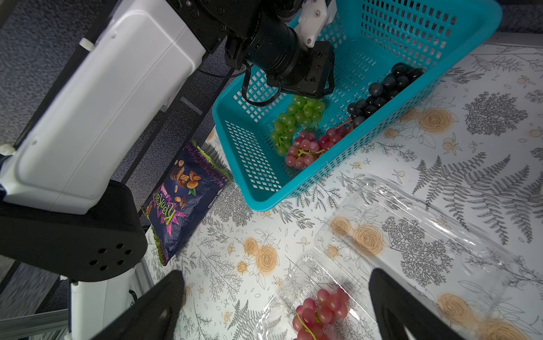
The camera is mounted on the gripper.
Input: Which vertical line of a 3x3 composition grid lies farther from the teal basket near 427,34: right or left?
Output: left
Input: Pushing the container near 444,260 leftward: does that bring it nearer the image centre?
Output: yes
